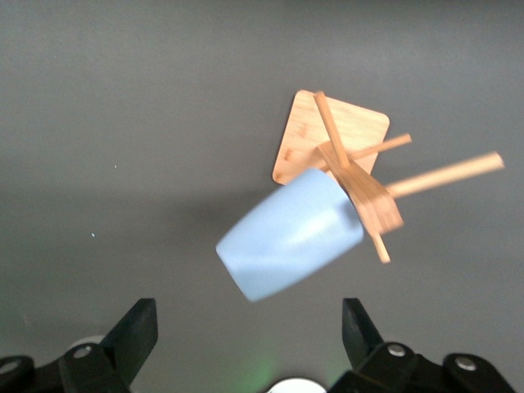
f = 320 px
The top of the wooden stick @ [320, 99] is 24.8 cm above the table.
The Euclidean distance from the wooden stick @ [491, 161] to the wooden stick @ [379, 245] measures 12.4 cm.
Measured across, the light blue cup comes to 7.2 cm.
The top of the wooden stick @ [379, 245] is 32.9 cm above the table.
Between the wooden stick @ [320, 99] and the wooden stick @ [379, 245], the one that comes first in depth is the wooden stick @ [379, 245].
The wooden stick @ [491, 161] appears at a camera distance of 26.4 cm.
